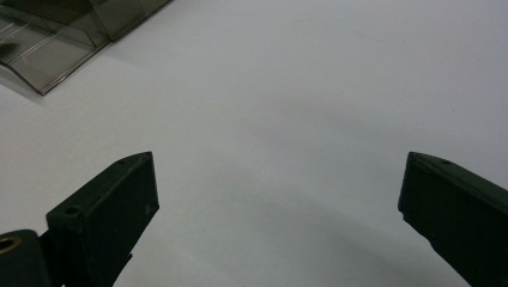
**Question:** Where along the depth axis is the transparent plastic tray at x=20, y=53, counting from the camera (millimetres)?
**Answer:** About 256mm.

